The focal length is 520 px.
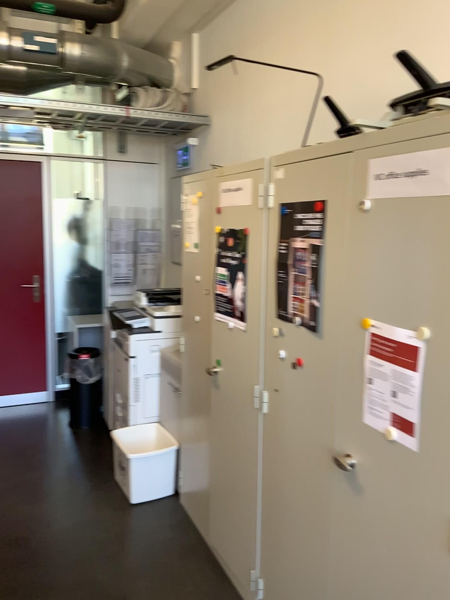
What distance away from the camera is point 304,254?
1.69m

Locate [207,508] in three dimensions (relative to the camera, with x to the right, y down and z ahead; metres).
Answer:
(-0.09, 1.03, 2.61)

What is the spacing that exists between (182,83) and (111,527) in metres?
3.20

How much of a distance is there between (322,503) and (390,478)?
0.37m

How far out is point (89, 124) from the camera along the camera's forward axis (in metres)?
3.82

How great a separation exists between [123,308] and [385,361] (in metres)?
2.65

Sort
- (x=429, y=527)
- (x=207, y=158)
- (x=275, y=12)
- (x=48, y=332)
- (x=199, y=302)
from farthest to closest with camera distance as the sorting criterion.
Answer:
(x=48, y=332) → (x=207, y=158) → (x=275, y=12) → (x=199, y=302) → (x=429, y=527)

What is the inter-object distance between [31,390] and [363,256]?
13.2 feet

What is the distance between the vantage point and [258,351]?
2004 millimetres

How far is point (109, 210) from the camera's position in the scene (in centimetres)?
471

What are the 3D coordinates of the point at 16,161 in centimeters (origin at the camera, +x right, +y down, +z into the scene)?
(-174, -116, 431)

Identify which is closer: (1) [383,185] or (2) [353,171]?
(1) [383,185]

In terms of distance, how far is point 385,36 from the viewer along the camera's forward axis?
6.67 ft

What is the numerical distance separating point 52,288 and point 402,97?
3879 mm

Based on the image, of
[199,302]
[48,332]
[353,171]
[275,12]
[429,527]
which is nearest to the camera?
[429,527]

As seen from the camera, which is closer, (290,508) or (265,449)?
(290,508)

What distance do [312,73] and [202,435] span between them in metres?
1.85

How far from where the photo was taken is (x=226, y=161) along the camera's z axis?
3417mm

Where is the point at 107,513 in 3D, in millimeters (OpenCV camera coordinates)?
(-663, 1195, 2943)

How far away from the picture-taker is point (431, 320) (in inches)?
47.6

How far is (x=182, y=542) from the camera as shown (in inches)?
105

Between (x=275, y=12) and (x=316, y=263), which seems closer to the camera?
(x=316, y=263)

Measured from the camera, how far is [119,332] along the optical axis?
3.50 metres
